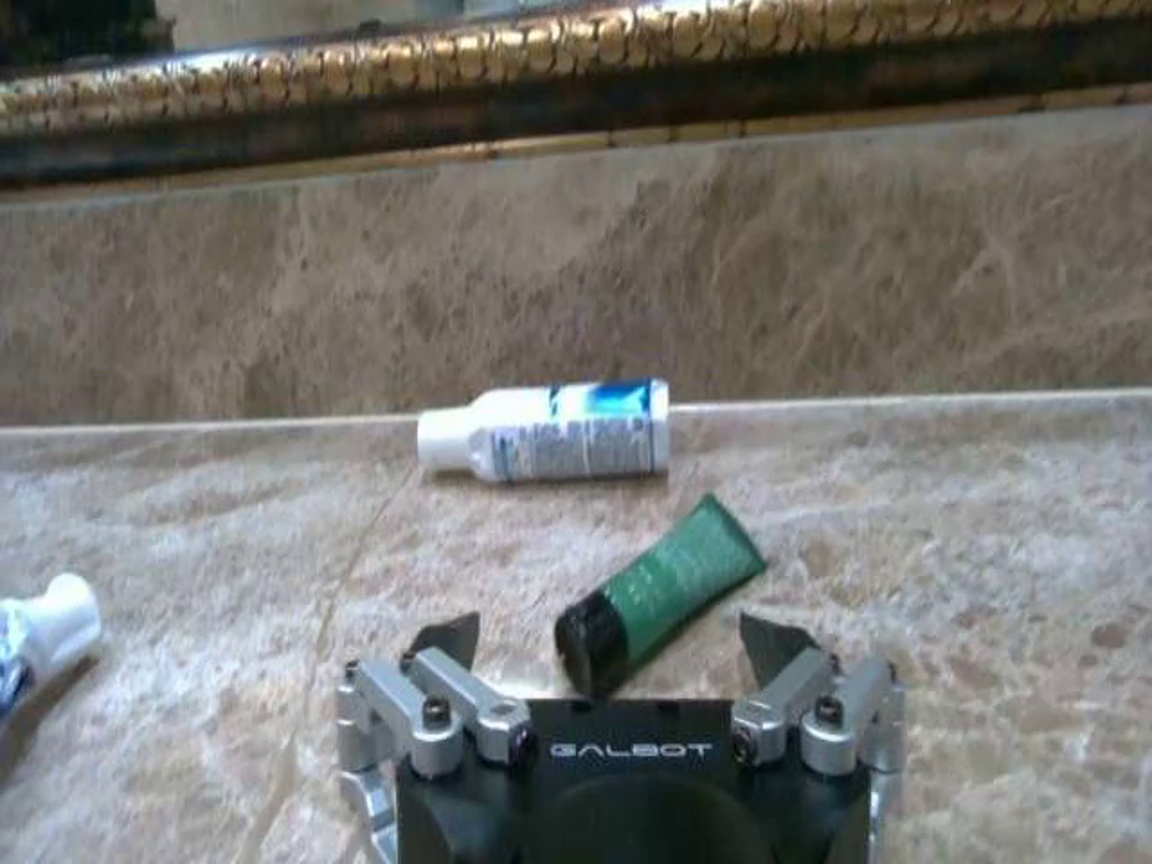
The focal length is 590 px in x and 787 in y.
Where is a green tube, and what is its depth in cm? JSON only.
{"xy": [659, 587], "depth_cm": 22.6}
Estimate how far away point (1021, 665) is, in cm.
21.1
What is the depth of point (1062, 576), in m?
0.242
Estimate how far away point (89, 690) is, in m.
0.239
